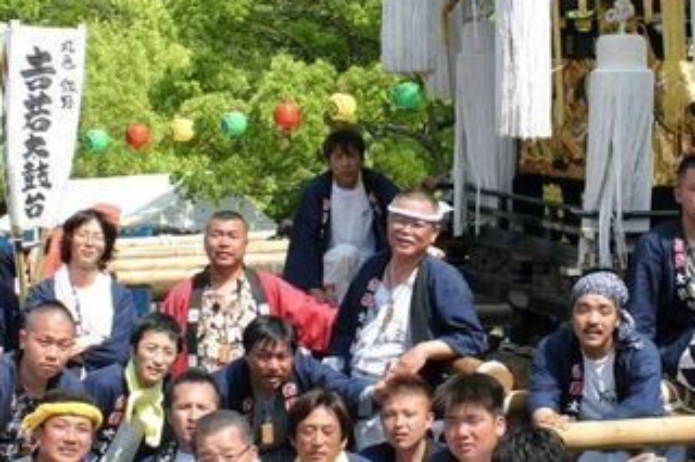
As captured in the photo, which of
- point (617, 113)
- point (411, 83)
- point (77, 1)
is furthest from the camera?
point (77, 1)

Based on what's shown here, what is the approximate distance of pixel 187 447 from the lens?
6.35 m

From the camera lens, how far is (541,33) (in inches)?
295

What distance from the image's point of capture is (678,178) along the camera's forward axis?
21.5 feet

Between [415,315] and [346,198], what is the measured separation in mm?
1295

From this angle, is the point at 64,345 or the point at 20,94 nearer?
the point at 64,345

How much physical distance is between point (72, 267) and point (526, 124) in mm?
2112

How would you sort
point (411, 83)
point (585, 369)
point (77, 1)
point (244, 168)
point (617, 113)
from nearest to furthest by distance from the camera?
point (585, 369), point (617, 113), point (411, 83), point (244, 168), point (77, 1)

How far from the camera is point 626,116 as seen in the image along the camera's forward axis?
7.55 meters

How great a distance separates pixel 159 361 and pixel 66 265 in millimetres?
1073

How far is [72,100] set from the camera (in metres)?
9.04

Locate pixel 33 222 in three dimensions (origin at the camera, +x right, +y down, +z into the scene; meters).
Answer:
(-1.63, -0.05, 8.82)

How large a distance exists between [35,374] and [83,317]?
90 centimetres

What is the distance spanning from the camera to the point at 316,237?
323 inches

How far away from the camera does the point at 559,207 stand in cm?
811

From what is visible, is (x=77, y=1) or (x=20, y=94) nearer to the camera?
(x=20, y=94)

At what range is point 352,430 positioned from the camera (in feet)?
22.3

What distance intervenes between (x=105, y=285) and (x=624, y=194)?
7.77 ft

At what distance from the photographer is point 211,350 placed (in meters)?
7.30

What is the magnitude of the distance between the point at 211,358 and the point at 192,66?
1339cm

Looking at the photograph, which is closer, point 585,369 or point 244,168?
point 585,369

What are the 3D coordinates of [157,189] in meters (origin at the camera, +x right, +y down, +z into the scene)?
(-2.55, -0.56, 22.67)

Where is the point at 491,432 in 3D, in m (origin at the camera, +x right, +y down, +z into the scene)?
(0.49, 0.68, 5.74)
